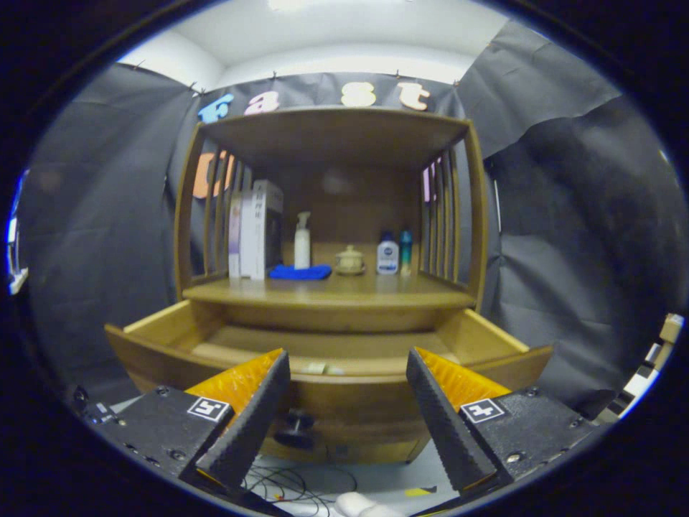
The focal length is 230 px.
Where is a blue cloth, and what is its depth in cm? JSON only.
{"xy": [300, 272], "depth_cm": 55.5}
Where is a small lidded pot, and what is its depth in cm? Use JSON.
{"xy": [349, 260], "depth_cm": 62.0}
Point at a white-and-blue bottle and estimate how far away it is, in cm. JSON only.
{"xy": [387, 254], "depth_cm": 66.0}
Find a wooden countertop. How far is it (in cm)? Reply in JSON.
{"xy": [332, 290], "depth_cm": 45.1}
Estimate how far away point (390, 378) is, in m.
0.169
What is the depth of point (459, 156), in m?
0.931
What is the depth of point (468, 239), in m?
0.949
